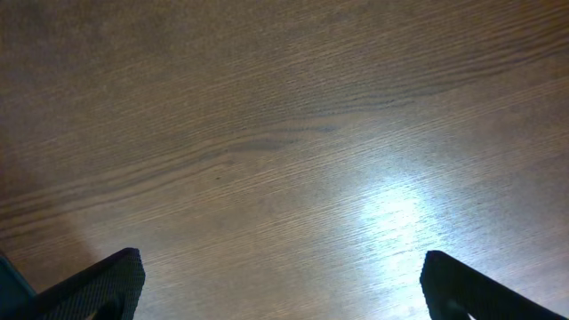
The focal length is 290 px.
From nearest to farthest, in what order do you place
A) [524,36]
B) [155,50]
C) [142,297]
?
[155,50] < [524,36] < [142,297]

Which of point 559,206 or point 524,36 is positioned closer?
point 524,36

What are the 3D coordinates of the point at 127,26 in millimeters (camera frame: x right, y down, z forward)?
(-122, -105, 226)

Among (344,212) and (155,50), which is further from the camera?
(344,212)

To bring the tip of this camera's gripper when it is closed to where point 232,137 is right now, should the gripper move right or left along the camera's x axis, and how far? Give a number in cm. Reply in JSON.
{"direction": "left", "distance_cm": 4.4}

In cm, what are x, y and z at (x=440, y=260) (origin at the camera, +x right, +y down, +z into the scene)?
(4.7, 3.0, 8.5)

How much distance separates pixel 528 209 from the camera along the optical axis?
30.5cm

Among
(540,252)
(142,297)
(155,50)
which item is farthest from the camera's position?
(540,252)

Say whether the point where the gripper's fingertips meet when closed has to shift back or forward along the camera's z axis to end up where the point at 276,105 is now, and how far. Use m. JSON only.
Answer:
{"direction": "forward", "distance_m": 0.158}

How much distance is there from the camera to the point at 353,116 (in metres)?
0.261

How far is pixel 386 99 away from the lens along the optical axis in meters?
0.259

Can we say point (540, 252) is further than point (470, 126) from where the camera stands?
Yes

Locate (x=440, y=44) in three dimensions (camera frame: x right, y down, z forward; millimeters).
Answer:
(138, -99, 249)

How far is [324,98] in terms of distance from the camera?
10.01 inches

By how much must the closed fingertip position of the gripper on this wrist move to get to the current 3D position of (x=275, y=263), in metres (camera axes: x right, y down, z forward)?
(-0.007, 0.073, 0.203)

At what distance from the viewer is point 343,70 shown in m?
0.249

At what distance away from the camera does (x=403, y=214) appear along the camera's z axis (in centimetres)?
29.4

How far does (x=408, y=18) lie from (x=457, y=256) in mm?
252

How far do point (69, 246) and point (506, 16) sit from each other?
449 mm

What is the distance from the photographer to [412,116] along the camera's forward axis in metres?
0.265

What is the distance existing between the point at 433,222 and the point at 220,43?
0.271 meters

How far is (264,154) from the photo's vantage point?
264 millimetres

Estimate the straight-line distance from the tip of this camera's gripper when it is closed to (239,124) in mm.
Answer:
177

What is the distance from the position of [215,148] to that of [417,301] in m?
0.284

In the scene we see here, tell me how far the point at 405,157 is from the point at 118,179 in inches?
10.54

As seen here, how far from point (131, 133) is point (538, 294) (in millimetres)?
480

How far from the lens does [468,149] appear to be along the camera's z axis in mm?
279
